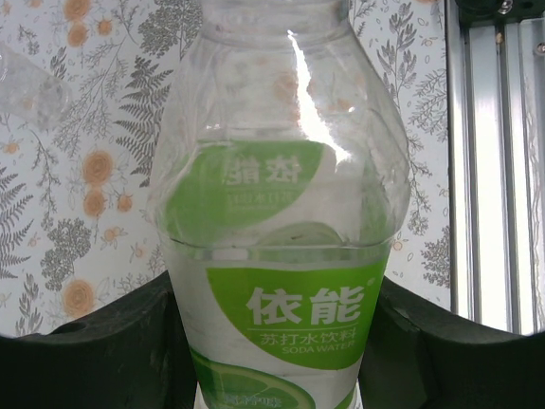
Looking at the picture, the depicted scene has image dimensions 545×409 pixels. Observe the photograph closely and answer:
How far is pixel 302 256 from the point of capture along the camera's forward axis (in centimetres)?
7.4

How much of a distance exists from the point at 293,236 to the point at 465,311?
30.3cm

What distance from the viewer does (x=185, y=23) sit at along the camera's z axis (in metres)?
0.43

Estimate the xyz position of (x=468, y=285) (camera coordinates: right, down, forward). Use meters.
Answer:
(0.170, 0.070, 0.318)

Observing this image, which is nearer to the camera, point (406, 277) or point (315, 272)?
point (315, 272)

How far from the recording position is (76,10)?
467mm

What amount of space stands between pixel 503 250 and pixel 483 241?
17 mm

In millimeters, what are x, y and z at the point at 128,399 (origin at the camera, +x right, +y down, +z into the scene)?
(-27, 37, 69)

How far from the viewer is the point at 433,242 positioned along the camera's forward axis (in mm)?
329

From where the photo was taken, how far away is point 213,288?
81 mm

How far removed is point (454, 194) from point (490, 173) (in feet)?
0.12

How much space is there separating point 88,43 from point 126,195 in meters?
0.20

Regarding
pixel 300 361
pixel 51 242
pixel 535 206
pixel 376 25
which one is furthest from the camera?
pixel 51 242

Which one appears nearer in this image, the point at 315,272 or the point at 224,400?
the point at 315,272

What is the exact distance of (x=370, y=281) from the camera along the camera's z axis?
0.08 m

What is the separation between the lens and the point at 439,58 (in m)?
0.35

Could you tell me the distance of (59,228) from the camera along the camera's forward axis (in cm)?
42.4

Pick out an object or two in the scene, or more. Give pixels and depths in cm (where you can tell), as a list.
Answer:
- clear unlabelled bottle (11, 75)
- green-labelled bottle (286, 269): 7.5 cm
